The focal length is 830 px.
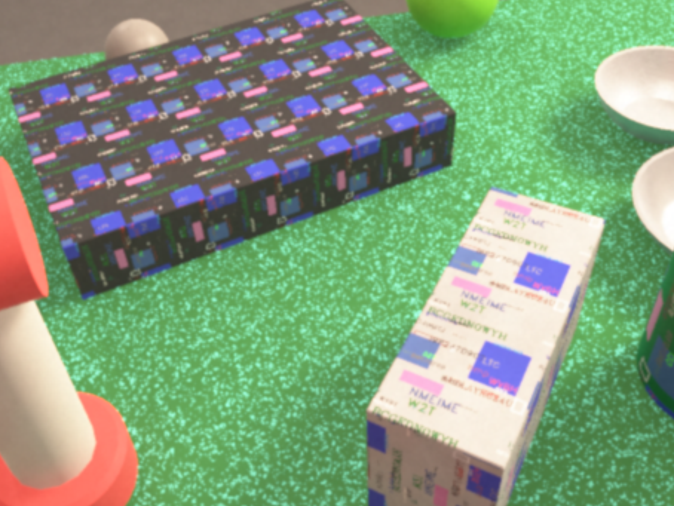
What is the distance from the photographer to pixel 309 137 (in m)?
0.582

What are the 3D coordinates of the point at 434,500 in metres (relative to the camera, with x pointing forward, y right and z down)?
(0.404, 0.047, 0.120)

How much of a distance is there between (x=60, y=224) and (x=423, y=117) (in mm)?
261

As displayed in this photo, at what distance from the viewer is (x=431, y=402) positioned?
37.7 cm

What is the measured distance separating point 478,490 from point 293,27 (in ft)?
1.426

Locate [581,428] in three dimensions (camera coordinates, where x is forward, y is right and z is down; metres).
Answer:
(0.477, 0.138, 0.099)

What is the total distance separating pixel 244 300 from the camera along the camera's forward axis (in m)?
0.550

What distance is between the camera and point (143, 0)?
243.2 centimetres

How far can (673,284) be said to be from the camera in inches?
17.11

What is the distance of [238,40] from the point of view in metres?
0.670

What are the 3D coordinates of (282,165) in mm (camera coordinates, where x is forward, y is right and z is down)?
(562, -37, -60)

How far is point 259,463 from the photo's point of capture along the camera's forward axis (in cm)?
46.8

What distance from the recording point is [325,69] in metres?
0.638

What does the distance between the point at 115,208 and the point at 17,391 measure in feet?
0.645

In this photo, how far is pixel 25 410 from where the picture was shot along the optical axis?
1.230ft
